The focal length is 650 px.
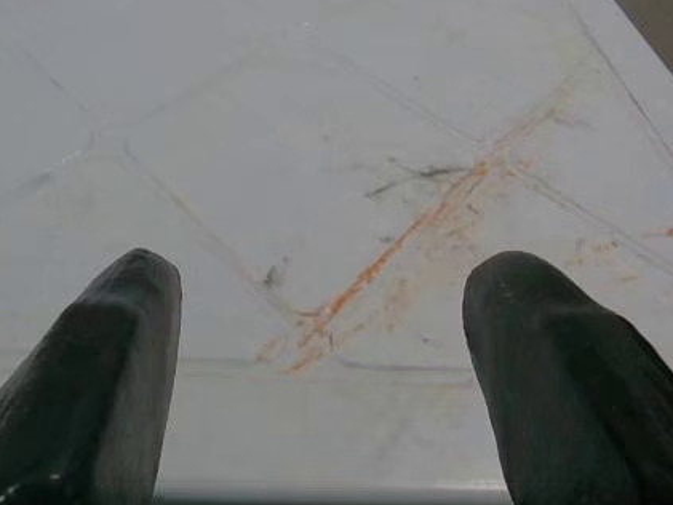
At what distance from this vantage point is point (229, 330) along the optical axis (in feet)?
0.583

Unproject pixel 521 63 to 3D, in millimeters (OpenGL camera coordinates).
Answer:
(82, 85, -299)

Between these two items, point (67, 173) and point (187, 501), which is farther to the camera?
point (67, 173)

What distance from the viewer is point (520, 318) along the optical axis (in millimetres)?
86

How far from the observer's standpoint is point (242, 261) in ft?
0.644

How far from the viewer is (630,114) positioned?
0.276 metres

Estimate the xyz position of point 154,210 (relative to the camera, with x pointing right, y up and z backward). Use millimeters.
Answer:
(-60, 14, -208)

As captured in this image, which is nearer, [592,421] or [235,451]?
[592,421]

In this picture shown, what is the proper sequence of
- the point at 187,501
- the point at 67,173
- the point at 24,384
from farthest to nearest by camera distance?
the point at 67,173, the point at 187,501, the point at 24,384

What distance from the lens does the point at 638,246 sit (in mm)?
219

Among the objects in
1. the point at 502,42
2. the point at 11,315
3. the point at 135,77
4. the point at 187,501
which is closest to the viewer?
the point at 187,501

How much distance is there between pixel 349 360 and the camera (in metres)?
0.175

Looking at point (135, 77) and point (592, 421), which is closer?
point (592, 421)

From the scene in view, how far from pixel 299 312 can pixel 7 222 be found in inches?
3.91

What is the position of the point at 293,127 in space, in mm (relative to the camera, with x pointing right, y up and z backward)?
(-17, 48, -247)

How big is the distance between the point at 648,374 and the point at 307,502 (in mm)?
98

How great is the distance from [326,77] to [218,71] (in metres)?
0.046

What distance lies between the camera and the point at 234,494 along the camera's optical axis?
0.147m

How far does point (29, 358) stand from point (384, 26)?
27.8 cm

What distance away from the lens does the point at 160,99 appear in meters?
0.251

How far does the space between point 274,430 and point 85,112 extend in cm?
15.2

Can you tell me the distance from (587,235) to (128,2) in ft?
0.768

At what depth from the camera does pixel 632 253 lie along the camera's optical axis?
21.6 cm
